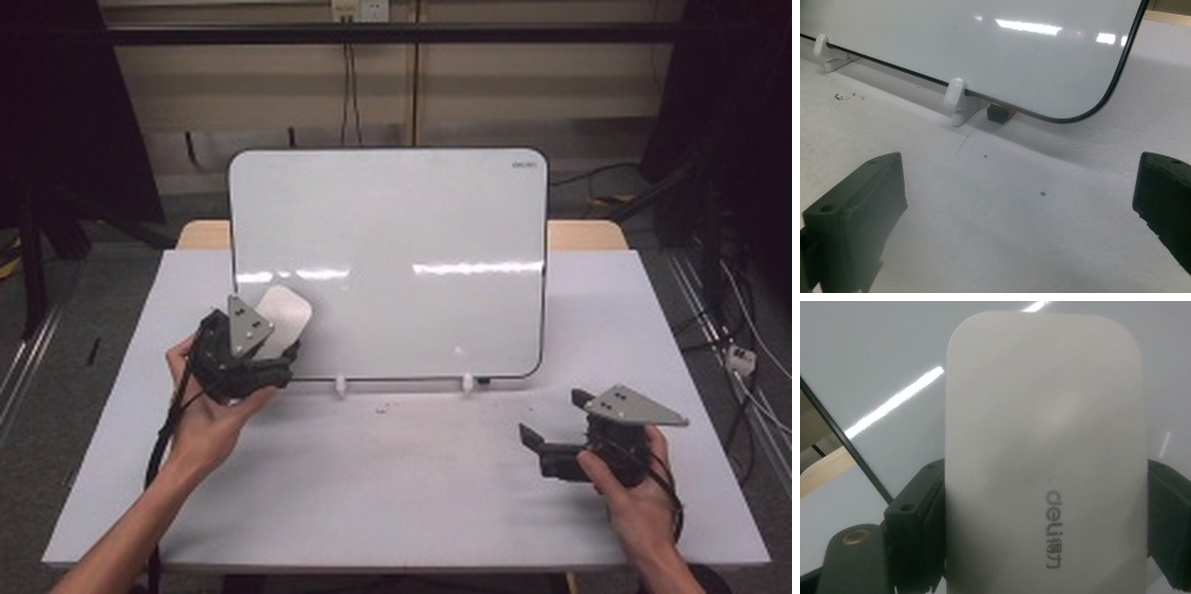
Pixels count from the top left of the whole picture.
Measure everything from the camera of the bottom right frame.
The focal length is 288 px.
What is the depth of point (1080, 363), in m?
0.08
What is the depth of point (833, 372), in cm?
12.5
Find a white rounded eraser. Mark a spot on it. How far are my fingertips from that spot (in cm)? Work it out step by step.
Where the fingertips would meet: at (1039, 478), depth ≈ 11.4 cm
White rounded eraser: at (1046, 465), depth ≈ 8.0 cm
Forward = object depth − fingertip depth = 8.0 − 11.4 = -3.4 cm
Right of the fingertips ≈ -0.1 cm
Down from the fingertips ≈ -0.6 cm
Straight-line distance = √(forward² + right² + down²) = √((-3.4)² + (-0.1)² + (-0.6)²) = 3.5 cm
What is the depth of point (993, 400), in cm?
8.1
